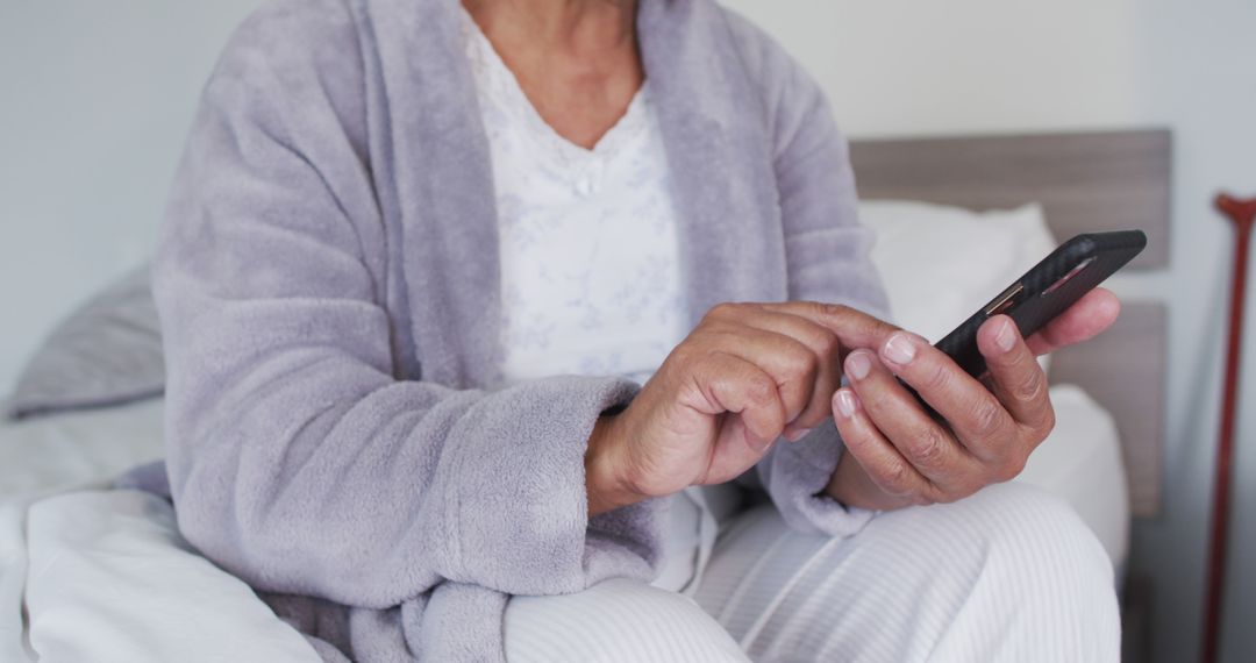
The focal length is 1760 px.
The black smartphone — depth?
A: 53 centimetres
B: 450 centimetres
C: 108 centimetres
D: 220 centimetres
C
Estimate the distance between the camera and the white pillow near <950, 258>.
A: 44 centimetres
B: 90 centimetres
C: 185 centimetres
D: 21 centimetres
C
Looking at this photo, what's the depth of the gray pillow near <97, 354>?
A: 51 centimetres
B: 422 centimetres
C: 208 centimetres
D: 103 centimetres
C
